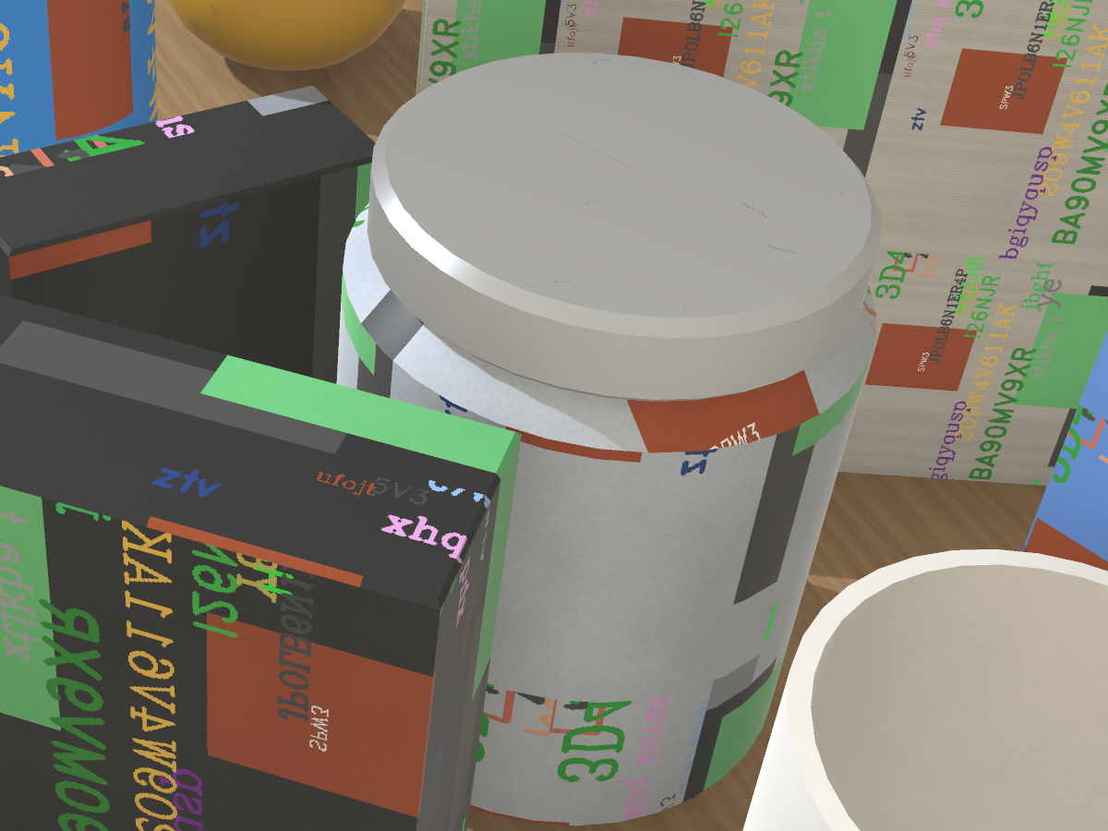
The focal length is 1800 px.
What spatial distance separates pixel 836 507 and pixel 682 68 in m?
0.12

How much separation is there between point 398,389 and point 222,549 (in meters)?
0.05

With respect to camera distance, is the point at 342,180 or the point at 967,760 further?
the point at 342,180

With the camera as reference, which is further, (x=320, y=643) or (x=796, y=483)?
(x=796, y=483)

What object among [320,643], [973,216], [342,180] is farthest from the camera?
[973,216]

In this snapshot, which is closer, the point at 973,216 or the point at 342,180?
the point at 342,180

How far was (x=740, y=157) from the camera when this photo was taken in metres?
0.28

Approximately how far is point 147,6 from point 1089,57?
0.630 feet

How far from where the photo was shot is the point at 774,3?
12.91 inches

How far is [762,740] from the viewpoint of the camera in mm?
338

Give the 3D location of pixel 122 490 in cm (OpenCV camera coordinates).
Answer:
(-5.6, 1.0, 23.5)

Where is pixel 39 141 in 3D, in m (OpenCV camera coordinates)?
(-0.107, -0.057, 0.373)

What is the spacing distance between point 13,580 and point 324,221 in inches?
4.23

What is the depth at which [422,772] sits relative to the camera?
246 millimetres

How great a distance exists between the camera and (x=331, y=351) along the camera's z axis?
0.35m

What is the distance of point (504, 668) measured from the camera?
0.943 ft

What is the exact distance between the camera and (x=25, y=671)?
25.6 centimetres

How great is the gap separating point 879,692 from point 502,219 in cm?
8.7

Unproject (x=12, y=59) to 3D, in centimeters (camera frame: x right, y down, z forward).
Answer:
(-10.8, -7.1, 35.9)

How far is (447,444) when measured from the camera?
0.819 feet

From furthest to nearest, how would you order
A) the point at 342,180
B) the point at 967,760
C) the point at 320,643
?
the point at 342,180 > the point at 967,760 > the point at 320,643

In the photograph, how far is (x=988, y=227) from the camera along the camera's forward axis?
361 millimetres

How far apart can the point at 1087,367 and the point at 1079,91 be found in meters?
0.07
